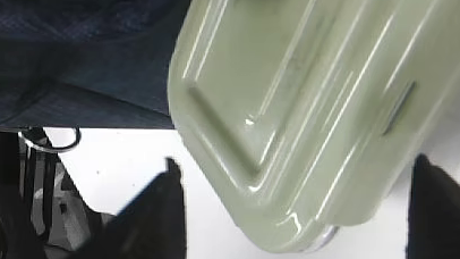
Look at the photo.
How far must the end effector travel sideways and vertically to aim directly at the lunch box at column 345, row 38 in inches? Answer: 0.6 inches right and 0.9 inches up to line up with the lunch box at column 345, row 38.
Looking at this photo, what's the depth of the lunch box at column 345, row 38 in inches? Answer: Roughly 5.9 inches.
